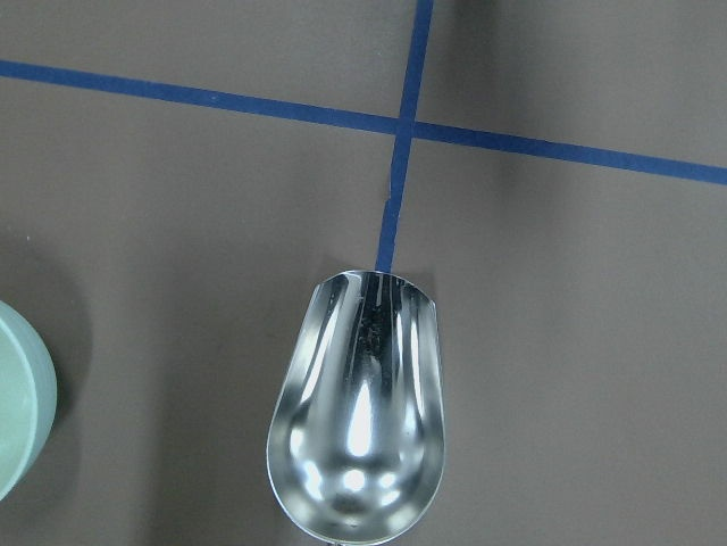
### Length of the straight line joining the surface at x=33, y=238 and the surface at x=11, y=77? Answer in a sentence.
The distance of the surface at x=33, y=238 from the surface at x=11, y=77 is about 0.100 m.

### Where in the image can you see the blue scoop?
This image doesn't seem to have a blue scoop in it.

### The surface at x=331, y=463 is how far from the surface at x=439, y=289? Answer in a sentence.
The distance separating the surface at x=439, y=289 and the surface at x=331, y=463 is roughly 0.120 m.

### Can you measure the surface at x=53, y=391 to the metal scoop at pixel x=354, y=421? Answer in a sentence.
The actual distance between the surface at x=53, y=391 and the metal scoop at pixel x=354, y=421 is close to 0.172 m.

